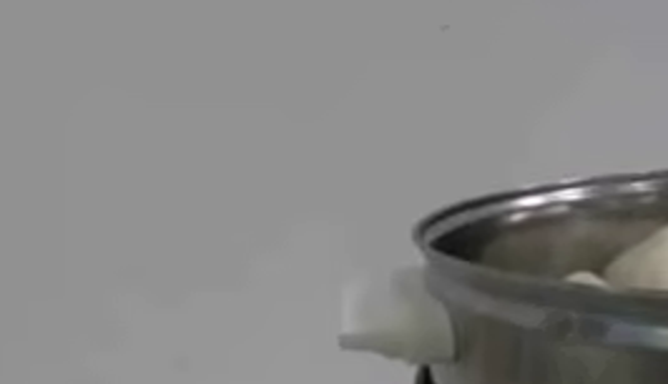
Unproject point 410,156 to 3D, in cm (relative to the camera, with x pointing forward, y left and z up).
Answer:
(65.8, -6.0, 2.6)

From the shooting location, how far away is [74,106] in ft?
2.111

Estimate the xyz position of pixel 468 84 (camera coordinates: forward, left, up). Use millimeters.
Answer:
(651, -103, 81)

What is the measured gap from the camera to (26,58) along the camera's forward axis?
63.8 cm

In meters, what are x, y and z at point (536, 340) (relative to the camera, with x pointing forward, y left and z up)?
(0.263, -0.065, -0.048)

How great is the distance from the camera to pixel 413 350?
0.312 metres

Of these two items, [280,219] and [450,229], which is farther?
[280,219]

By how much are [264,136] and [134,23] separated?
12.9 centimetres

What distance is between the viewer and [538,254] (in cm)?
44.3

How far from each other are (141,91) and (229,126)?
0.072m

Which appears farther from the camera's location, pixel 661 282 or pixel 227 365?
pixel 227 365

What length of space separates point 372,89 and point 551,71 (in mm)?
138

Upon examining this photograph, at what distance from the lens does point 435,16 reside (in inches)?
25.33

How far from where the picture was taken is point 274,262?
2.183ft

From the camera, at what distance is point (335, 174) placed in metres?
0.658

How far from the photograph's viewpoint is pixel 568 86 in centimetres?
65.5

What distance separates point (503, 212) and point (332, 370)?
29.8cm

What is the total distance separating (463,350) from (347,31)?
1.273 feet

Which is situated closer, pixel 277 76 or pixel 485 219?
pixel 485 219

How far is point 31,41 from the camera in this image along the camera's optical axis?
63.6 cm

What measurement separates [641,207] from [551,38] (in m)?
0.230
